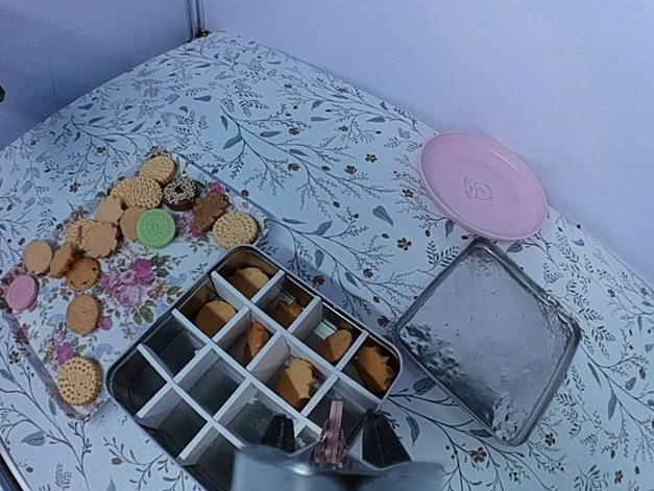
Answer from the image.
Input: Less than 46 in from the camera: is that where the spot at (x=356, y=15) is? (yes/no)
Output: Yes.
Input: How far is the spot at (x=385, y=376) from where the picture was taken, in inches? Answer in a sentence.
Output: The distance from the camera to the spot at (x=385, y=376) is 10.6 in.
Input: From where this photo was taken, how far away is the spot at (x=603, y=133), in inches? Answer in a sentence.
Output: The spot at (x=603, y=133) appears at a camera distance of 14.5 in.
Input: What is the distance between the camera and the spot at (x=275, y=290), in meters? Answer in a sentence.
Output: The spot at (x=275, y=290) appears at a camera distance of 0.313 m.
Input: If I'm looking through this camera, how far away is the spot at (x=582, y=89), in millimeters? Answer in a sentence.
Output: In this image, the depth of the spot at (x=582, y=89) is roughly 352 mm.
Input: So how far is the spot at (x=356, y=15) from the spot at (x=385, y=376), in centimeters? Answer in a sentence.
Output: The real-world distance between the spot at (x=356, y=15) and the spot at (x=385, y=376) is approximately 52.6 cm.
